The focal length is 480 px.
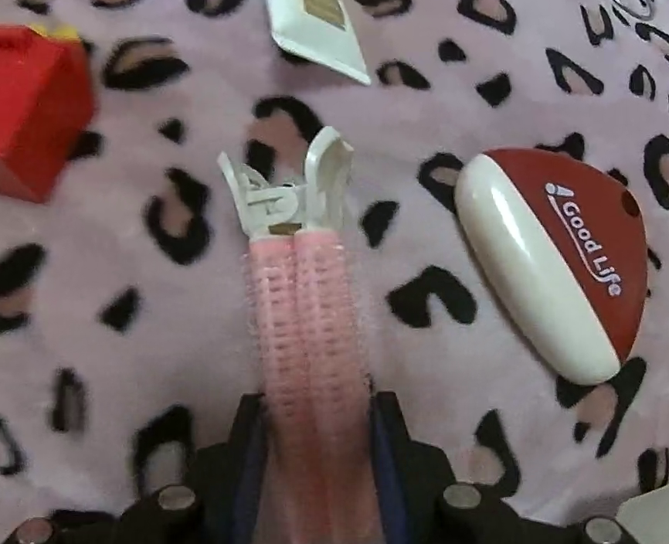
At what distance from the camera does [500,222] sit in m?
0.157

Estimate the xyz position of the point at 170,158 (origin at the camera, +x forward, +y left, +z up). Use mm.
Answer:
(156, 57, 40)

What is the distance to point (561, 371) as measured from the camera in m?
0.161

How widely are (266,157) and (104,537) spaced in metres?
0.128

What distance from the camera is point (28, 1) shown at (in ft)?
0.539

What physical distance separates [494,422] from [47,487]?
0.167 m

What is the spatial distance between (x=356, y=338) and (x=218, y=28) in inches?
5.50

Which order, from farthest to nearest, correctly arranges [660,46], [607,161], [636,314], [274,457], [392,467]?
[660,46] > [607,161] > [636,314] > [274,457] > [392,467]

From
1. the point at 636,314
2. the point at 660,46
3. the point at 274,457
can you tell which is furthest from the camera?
the point at 660,46

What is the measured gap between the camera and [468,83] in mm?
179

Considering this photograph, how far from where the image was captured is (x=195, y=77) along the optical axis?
0.164 meters

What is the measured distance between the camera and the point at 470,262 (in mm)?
171

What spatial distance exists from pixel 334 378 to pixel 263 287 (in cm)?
2.8

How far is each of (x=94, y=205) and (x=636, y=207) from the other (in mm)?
206

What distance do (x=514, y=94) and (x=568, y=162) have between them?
0.041 meters

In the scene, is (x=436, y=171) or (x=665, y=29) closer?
(x=436, y=171)

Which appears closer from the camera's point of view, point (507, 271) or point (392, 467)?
point (392, 467)

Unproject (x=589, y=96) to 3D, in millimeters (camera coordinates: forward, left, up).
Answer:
(189, -119, 83)

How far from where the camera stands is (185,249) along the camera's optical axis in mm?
151

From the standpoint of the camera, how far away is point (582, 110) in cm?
18.7

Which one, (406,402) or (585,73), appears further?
(585,73)

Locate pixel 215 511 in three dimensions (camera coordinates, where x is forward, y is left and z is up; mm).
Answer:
(75, 21, -43)

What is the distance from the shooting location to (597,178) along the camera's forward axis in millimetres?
162
